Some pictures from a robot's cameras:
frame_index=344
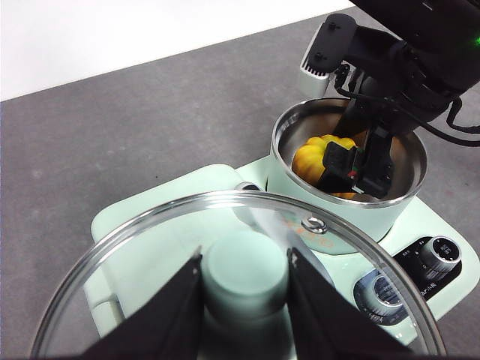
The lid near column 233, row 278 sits 4.0 inches from the camera.
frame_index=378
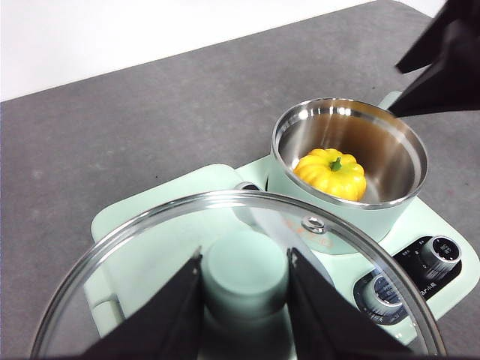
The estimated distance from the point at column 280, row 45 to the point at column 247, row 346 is 29.2 inches.
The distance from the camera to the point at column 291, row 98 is 24.9 inches.
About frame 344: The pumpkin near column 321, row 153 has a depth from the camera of 14.2 inches.
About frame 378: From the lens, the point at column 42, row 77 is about 23.2 inches away.
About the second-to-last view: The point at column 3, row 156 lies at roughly 19.7 inches from the camera.
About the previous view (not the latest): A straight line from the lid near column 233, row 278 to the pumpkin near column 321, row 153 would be 10.9 inches long.
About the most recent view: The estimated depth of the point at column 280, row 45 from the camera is 29.7 inches.
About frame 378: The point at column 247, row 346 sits 4.1 inches from the camera.
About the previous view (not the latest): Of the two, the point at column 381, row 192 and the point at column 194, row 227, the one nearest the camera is the point at column 194, row 227.
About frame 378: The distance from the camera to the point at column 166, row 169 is 19.8 inches.
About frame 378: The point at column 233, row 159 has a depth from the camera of 20.6 inches.
